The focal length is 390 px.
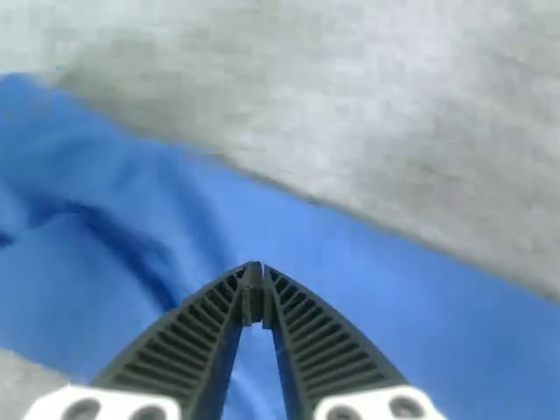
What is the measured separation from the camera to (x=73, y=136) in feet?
0.58

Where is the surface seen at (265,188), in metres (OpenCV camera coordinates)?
(-0.012, -0.011, 0.197)

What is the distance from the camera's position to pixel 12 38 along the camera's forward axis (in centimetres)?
18.5

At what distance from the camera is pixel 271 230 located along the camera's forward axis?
200 mm

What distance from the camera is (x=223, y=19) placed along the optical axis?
18.5 cm

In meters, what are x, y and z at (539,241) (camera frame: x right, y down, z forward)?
(0.128, 0.016, 0.203)

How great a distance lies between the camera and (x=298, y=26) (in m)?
0.19

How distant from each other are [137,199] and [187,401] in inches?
5.25

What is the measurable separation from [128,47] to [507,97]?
183 millimetres

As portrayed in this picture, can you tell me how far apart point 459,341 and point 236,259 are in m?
0.13

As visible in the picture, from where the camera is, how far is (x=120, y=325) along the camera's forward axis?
7.91 inches

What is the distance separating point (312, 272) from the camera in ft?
0.67

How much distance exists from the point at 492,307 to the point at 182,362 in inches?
7.00

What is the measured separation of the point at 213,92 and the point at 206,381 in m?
0.14

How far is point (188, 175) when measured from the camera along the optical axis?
0.20 metres

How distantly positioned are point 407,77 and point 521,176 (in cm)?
7.6

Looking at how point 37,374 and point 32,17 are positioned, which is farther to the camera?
point 37,374

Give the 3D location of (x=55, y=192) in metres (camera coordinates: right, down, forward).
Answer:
(-0.106, -0.008, 0.180)

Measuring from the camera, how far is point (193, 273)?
202 millimetres
